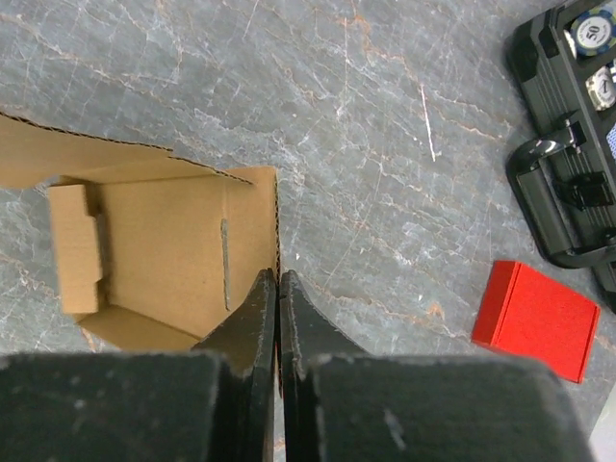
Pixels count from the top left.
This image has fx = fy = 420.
Camera-wise, the spot at (132,340) or the spot at (247,224), which is closer?
spot at (247,224)
Camera-wise, the spot at (521,92) or the paper box at (166,241), which is closer?
paper box at (166,241)
Camera-wise, the spot at (88,195) or the spot at (586,174), which is closer?
spot at (88,195)
Looking at this photo, what's the depth of the spot at (316,94) in inches? Digits only.
13.0
Say the depth of the spot at (423,257). Give it in inches. Digits only.
14.7
If I drew a straight line from the spot at (521,92) to the paper box at (166,241), how long would it be in inches? Digits only.
15.3
Distance from the spot at (316,94) to the spot at (423,257) in inches? Digits only.
6.6
Kindly provide the distance between the spot at (586,174) and the spot at (132,340). Give it in inches. Digits only.
16.2
